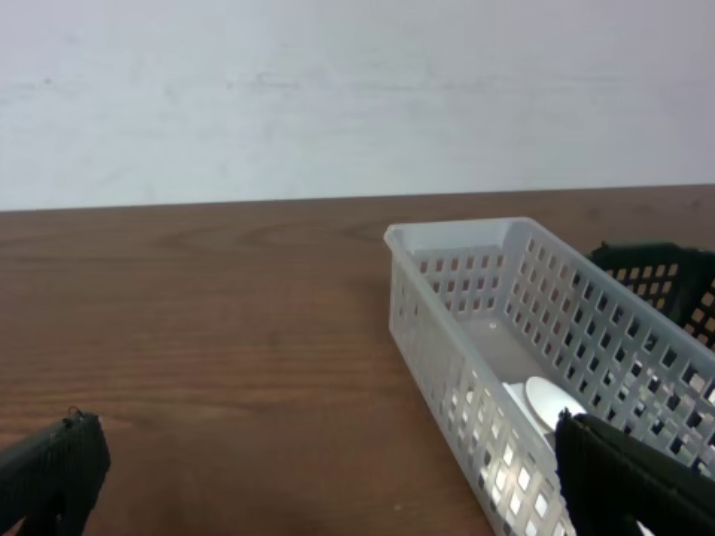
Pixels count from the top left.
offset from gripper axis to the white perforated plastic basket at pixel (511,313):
0.156 m to the right; 0.139 m down
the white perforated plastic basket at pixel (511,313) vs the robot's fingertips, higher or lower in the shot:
higher
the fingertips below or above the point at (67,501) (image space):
above
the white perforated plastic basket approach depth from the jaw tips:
0.275 m
